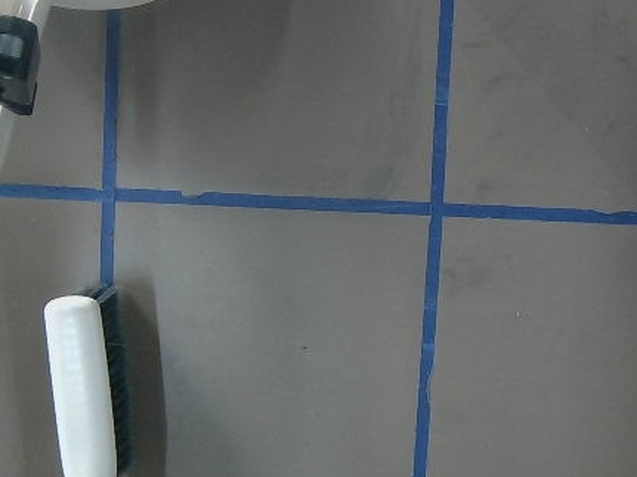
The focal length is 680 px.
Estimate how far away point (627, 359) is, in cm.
51.1
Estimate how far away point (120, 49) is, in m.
0.499
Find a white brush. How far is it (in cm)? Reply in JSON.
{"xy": [74, 321], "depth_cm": 45.9}
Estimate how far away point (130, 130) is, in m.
0.504
